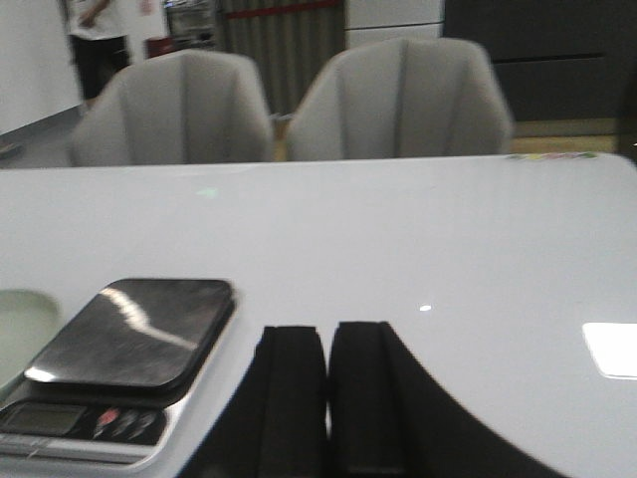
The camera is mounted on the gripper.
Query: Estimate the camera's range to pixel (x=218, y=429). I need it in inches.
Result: Close to 3.0 inches.
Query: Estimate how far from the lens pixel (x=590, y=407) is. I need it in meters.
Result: Its depth is about 0.359 meters.
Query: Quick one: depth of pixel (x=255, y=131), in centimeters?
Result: Around 109.0 centimeters.
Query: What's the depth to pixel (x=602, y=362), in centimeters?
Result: Pixel (x=602, y=362) sits about 39.6 centimeters away.
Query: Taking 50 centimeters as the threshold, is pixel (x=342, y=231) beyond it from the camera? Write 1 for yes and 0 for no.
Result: 1
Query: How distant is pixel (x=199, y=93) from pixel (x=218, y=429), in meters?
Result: About 1.196 meters apart.
